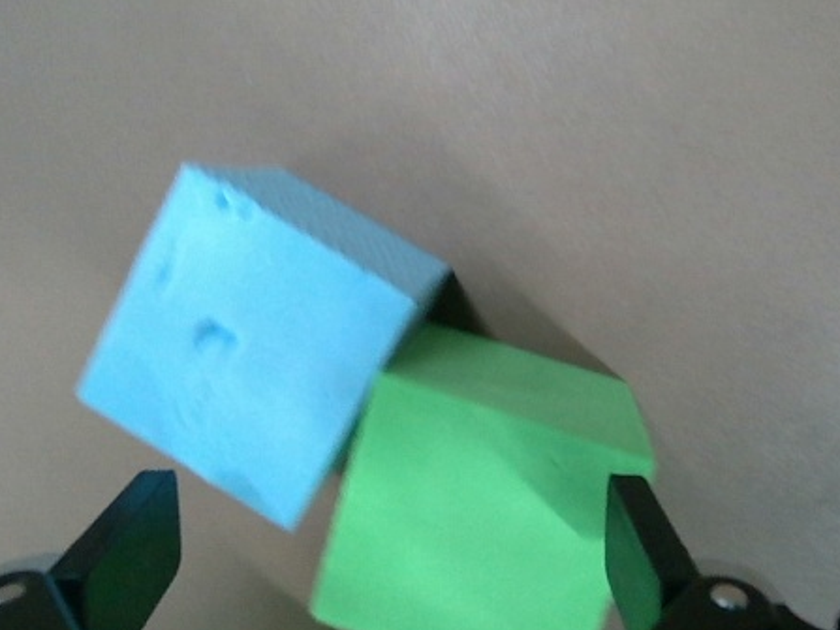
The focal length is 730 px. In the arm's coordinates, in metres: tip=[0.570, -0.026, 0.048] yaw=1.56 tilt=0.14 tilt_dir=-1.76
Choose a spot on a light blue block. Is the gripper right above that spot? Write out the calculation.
Light blue block: at (267, 301)
Going straight down, the gripper lands at: (392, 520)
Error right in the picture: about -0.025 m
Error up in the picture: about 0.051 m
Picture right, in the arm's axes = (cos(yaw), sin(yaw)) = (cos(1.56), sin(1.56)) = (0.011, 1.000)
Picture up, in the arm's axes = (-sin(yaw), cos(yaw)) = (-1.000, 0.011)
Move = error right * picture right + error up * picture up = -0.025 * (0.011, 1.000) + 0.051 * (-1.000, 0.011) = (-0.051, -0.024) m
Goal = tip + move = (0.570, -0.026) + (-0.051, -0.024) = (0.519, -0.050) m
Distance to move = sqrt((-0.051)^2 + (-0.024)^2) = 0.056 m
Lined up (within 0.02 m)? 0.056 >= 0.02, so no
